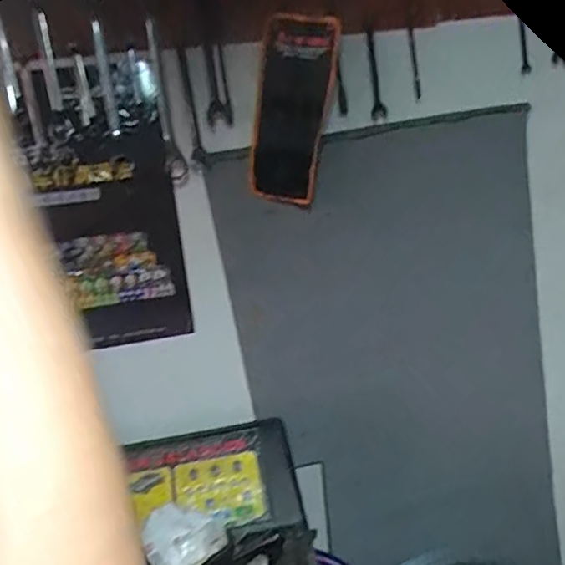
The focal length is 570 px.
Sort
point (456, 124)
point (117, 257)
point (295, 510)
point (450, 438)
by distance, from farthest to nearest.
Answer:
point (450, 438), point (456, 124), point (117, 257), point (295, 510)

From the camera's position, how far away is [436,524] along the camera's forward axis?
57.07 inches

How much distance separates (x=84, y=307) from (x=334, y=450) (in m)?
0.686

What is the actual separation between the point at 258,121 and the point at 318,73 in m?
0.161

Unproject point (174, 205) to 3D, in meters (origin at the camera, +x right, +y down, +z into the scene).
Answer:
(-0.229, -0.163, 1.213)

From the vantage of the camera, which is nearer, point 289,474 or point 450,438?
point 289,474

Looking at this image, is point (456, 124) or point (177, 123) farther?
point (456, 124)

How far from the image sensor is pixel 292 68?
3.963 ft

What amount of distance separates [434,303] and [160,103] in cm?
81.2

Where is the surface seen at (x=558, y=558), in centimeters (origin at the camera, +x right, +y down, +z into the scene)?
(75.8, 75.8, 157.4)

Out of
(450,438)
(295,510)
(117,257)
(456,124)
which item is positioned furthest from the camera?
(450,438)

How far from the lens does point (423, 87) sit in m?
1.276

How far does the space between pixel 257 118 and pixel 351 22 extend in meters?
0.276

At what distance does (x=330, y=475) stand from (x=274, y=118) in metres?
0.841

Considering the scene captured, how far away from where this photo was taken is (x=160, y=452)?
1110 mm

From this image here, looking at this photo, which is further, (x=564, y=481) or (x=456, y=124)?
(x=564, y=481)

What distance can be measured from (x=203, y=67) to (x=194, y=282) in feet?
1.487

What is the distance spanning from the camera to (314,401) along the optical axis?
141.0 centimetres

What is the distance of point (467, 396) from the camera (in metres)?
1.459

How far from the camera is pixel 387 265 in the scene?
4.593ft

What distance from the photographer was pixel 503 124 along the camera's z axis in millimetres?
1354

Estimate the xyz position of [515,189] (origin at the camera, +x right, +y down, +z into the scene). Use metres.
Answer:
(0.572, -0.229, 1.411)

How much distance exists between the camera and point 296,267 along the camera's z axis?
1314 millimetres
